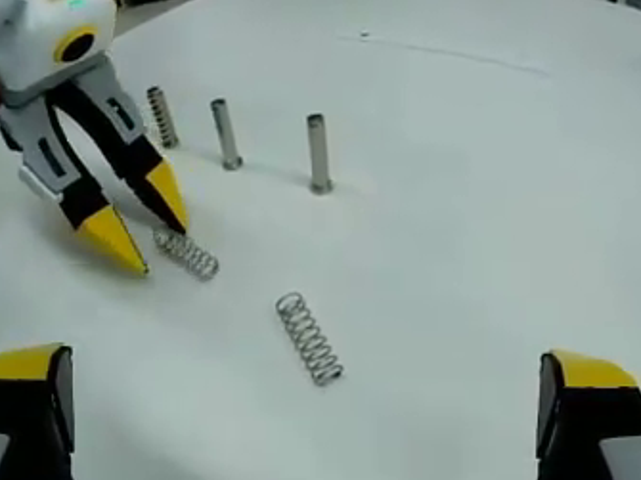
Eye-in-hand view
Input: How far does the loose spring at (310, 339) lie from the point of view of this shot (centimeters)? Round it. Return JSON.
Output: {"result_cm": 21}
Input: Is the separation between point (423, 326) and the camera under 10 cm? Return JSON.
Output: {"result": false}
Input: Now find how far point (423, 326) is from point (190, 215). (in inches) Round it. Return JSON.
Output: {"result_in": 7}
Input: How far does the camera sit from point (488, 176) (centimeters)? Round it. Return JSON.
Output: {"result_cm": 29}
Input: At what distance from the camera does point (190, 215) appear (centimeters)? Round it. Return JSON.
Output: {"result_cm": 28}
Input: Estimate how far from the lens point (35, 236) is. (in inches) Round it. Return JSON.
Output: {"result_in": 11}
